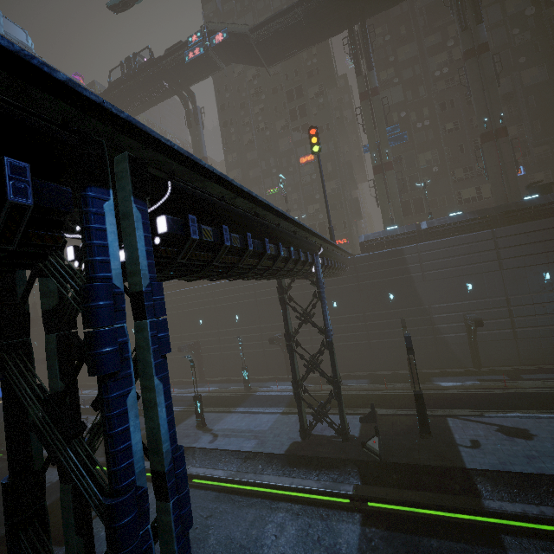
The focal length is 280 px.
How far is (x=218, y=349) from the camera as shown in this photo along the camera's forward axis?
35062mm

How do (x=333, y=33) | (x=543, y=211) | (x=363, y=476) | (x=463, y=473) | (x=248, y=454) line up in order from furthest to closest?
(x=333, y=33) > (x=543, y=211) > (x=248, y=454) > (x=363, y=476) > (x=463, y=473)

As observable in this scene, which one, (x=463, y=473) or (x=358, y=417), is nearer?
(x=463, y=473)

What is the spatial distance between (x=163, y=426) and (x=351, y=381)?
971 inches

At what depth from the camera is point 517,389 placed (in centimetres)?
1964

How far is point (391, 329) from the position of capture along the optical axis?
90.5ft

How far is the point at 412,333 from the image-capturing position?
26688 mm

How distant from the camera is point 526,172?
32281mm

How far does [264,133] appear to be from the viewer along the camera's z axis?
43.6 m

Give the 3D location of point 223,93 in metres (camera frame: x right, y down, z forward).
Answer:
(-8.93, -30.71, 46.47)

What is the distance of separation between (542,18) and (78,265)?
52.3 m

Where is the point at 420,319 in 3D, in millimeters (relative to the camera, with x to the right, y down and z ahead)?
(13665, 4087, 26422)

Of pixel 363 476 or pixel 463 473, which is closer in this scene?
pixel 463 473

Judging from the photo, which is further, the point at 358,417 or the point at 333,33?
the point at 333,33

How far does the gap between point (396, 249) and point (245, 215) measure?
896 inches

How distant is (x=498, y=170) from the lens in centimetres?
2770

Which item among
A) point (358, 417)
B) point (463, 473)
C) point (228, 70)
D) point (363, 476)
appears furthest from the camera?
point (228, 70)

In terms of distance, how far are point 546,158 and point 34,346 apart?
82168 millimetres

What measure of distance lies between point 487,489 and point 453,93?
1653 inches

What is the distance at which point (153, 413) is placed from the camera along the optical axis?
4633 mm

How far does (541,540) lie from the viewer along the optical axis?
10.0 meters

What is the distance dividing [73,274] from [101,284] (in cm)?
73

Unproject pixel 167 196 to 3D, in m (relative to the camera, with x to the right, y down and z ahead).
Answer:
(-2.21, -1.62, 5.60)
